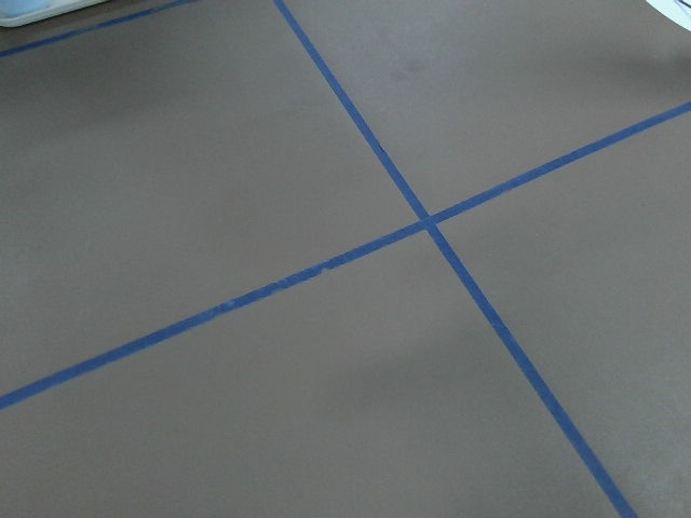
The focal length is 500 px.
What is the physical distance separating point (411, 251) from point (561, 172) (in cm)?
17.2

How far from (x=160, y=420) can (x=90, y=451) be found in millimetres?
51

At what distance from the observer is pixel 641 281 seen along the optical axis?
41.8 cm

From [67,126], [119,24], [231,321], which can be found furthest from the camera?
[119,24]

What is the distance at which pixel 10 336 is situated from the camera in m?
0.394

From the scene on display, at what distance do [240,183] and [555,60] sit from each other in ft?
1.212

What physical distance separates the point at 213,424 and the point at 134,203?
0.218 m

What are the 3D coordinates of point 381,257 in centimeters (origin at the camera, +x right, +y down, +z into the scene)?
(3.0, 0.0, 42.9)

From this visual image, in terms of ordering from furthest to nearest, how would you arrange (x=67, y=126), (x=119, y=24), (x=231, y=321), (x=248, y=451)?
(x=119, y=24) > (x=67, y=126) > (x=231, y=321) > (x=248, y=451)

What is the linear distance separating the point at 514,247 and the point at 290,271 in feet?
0.637

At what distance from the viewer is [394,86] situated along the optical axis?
1.735 ft

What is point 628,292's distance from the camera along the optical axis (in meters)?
0.413

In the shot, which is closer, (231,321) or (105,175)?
(231,321)

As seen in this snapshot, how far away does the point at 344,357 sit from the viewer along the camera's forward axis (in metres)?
0.386

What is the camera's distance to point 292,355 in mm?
387

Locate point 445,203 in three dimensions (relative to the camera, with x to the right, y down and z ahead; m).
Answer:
(0.090, -0.049, 0.456)

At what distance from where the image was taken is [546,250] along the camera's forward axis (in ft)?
1.419

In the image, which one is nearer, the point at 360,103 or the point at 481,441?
the point at 481,441

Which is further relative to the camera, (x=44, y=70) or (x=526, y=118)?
(x=44, y=70)

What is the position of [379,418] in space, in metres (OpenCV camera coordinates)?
(0.024, 0.117, 0.364)

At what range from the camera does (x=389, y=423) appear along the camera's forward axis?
362 millimetres

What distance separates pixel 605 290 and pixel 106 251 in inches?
16.67

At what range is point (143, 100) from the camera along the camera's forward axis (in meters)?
0.519
